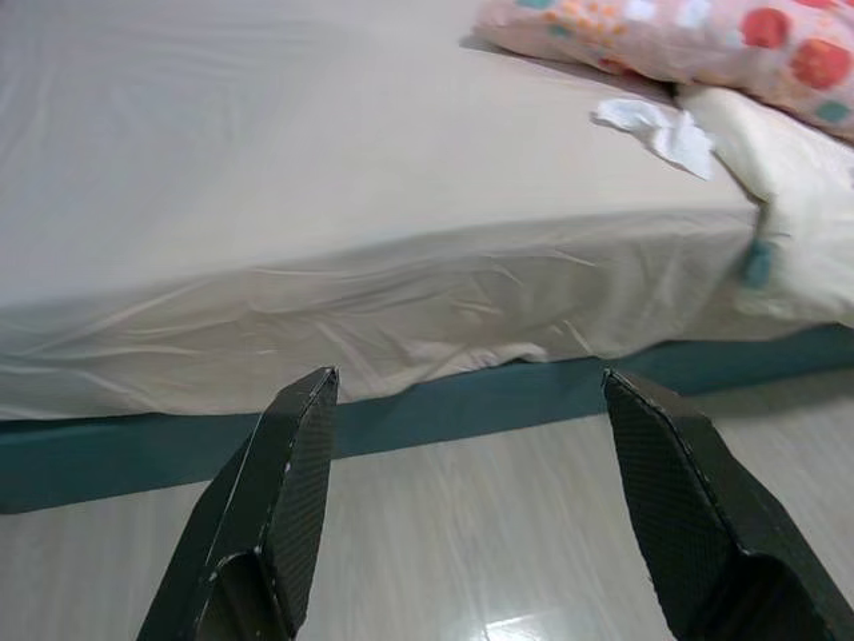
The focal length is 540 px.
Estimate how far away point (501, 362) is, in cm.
79.6
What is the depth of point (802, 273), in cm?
67.0
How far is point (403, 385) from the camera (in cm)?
75.8
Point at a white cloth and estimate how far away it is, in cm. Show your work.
Pixel: (663, 131)
Endpoints: (608, 99), (711, 156)
Size in pixels = √((711 - 608)² + (156 - 99)²) = 118 px
Physical size ≈ 15.9 cm
Depth = focal length × physical size / size in pixels = 540 × 15.9 / 118 = 72.8 cm
